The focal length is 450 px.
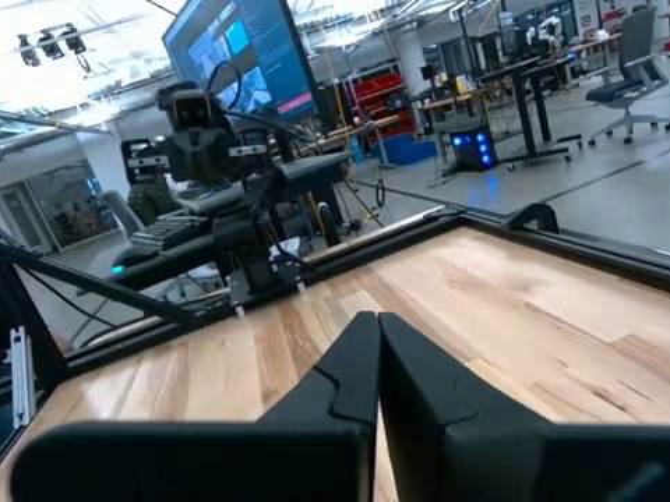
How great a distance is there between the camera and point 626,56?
4283 mm

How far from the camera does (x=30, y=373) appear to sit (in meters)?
0.655

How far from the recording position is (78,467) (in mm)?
35

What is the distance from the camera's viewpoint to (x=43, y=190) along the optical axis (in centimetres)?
478.3

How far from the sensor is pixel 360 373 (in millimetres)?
73

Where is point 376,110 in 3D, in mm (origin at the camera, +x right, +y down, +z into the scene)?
(483, -1653, 5346)

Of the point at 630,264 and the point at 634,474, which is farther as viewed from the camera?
the point at 630,264

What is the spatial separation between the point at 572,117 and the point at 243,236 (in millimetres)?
5629

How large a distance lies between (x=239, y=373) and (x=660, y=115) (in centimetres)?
573.6

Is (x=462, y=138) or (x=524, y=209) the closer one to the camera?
(x=524, y=209)

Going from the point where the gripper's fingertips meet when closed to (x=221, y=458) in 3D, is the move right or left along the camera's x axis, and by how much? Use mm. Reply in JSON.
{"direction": "left", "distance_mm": 19}

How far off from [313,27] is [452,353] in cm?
520.3

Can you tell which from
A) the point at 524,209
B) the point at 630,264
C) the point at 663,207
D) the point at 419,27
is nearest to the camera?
the point at 630,264

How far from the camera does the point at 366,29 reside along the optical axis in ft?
16.716

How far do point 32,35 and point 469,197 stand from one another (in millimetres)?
4531

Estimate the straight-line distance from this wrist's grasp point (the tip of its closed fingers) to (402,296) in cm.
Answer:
51.3

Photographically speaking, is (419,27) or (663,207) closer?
(663,207)

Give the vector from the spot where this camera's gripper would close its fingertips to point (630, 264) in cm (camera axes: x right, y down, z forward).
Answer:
(29.8, -0.5, 36.1)

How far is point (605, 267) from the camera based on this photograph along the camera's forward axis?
505mm

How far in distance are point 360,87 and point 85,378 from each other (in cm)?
505.2

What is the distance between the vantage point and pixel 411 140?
5.697 metres

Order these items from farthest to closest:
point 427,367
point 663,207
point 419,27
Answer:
point 419,27 → point 663,207 → point 427,367

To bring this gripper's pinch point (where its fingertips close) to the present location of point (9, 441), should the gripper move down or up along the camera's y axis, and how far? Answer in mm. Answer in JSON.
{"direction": "down", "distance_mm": 227}

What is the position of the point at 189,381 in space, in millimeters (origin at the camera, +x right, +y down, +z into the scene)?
(-187, 167, 577)

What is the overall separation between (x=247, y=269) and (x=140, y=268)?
17.99 inches

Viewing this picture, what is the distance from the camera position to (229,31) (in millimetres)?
1170

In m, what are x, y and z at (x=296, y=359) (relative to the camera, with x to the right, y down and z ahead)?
(-0.046, 0.130, 0.543)
